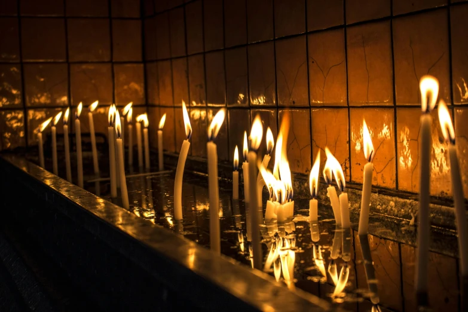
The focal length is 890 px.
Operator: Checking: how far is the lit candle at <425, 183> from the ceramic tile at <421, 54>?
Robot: It's about 15.2 inches.
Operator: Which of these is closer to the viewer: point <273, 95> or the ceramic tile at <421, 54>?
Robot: The ceramic tile at <421, 54>, by the look of it.
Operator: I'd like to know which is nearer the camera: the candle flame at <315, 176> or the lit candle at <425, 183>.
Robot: That's the lit candle.
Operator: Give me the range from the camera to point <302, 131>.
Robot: 54.3 inches or so.
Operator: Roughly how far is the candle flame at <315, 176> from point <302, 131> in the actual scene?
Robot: It comes to 13.0 inches.
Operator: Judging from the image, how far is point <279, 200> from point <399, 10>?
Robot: About 11.7 inches apart.
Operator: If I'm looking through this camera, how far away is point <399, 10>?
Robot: I'd estimate 44.8 inches.
